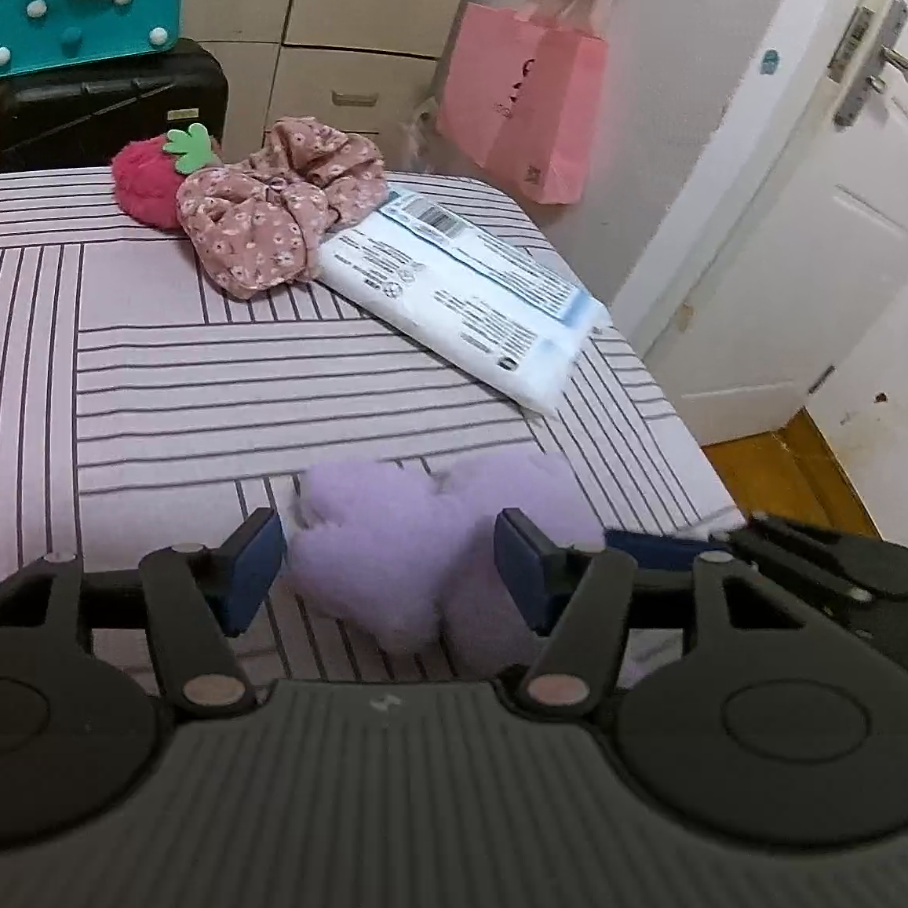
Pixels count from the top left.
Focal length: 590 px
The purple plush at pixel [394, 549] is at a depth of 155 mm.
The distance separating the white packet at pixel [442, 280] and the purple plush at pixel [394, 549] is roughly 149 mm.
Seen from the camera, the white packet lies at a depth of 269 mm.
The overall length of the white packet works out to 123 mm.
